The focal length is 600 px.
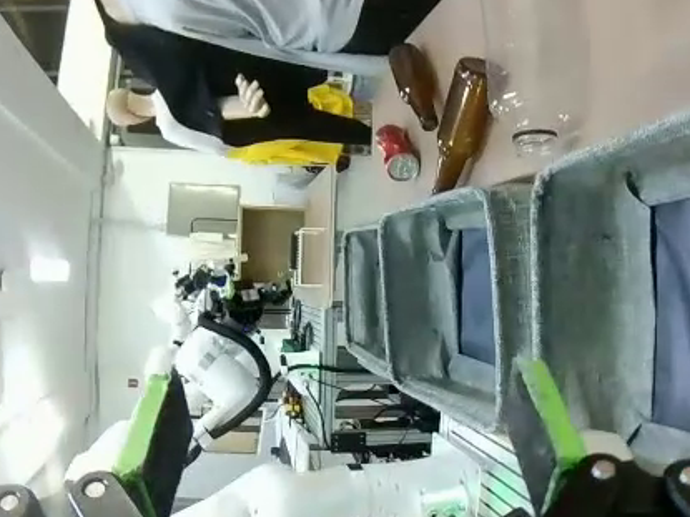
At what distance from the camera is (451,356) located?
75.4 centimetres

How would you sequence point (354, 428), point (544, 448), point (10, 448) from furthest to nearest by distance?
1. point (10, 448)
2. point (354, 428)
3. point (544, 448)

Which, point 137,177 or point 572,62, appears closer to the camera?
point 572,62

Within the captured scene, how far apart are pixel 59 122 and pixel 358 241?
4.147 m

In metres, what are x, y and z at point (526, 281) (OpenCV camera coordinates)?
(0.152, 0.021, 0.492)

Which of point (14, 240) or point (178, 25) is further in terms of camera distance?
point (14, 240)

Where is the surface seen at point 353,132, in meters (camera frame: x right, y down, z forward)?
(0.020, -0.302, 1.422)

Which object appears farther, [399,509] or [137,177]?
[137,177]

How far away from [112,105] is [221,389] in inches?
71.15

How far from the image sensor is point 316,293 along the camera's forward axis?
99.41 inches

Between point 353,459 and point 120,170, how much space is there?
443.6 cm

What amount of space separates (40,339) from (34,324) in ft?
0.597

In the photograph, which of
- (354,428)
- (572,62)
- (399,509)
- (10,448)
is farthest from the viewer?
(10,448)

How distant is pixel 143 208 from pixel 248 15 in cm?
501.3

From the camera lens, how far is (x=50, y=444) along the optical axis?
4.115m

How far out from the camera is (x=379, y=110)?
47.48 inches

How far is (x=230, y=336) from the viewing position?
3.522ft

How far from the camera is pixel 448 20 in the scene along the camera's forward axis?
825 mm

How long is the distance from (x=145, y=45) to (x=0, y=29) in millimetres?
2597

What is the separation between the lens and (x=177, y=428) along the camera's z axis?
0.425 feet

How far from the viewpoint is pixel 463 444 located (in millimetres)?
1061

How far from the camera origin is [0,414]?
3.201 meters

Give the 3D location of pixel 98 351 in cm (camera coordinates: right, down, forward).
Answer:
(-243.0, 94.7, 559.7)
